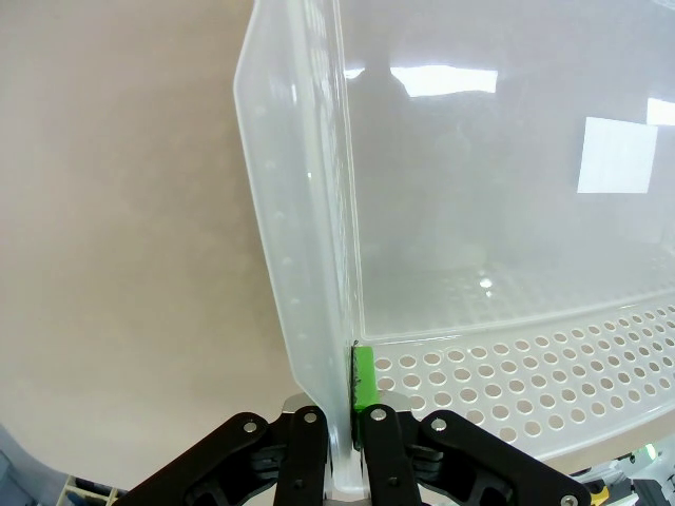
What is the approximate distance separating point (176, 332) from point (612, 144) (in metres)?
0.242

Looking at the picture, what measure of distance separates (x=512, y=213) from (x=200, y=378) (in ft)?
0.631

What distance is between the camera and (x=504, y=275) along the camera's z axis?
179 mm

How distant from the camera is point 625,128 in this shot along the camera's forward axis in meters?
0.135

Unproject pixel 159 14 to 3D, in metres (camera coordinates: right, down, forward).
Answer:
(-0.069, -0.095, 0.115)

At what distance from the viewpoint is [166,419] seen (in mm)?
232

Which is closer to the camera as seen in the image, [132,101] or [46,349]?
[132,101]

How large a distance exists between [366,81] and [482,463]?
0.433ft

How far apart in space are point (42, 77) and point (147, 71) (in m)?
0.060

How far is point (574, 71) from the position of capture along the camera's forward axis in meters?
0.125

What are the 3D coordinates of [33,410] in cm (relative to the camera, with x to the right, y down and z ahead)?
(-27.7, 13.9, 24.8)

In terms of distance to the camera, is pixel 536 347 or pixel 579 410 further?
pixel 536 347

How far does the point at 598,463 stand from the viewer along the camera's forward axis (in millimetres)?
290

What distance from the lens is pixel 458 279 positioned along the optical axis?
0.180 m

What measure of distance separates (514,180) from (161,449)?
0.996 ft

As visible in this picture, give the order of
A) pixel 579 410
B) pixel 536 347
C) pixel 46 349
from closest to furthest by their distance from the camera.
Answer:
1. pixel 579 410
2. pixel 536 347
3. pixel 46 349

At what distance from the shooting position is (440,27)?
0.122 metres

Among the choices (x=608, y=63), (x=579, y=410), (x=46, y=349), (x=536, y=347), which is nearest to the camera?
(x=608, y=63)

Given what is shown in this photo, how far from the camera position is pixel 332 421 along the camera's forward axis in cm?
10.3

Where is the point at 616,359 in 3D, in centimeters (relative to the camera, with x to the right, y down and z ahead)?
(14.8, 5.4, 15.9)

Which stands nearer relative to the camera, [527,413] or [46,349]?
[527,413]

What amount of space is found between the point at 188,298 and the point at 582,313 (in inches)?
8.67

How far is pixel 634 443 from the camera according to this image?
0.915 ft
